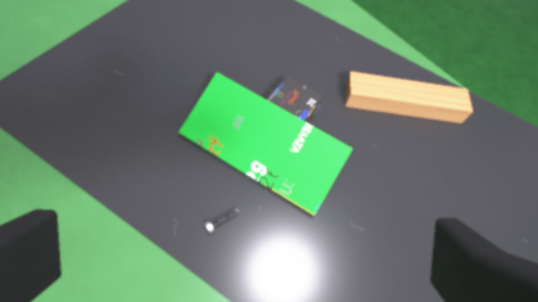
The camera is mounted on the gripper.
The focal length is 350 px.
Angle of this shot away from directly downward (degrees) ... 29
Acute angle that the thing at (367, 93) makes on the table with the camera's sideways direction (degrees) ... 7
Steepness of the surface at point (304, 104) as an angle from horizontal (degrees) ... 1
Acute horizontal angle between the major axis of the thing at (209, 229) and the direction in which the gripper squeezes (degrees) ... 36
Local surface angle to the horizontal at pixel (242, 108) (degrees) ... 25
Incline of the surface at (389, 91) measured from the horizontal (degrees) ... 1
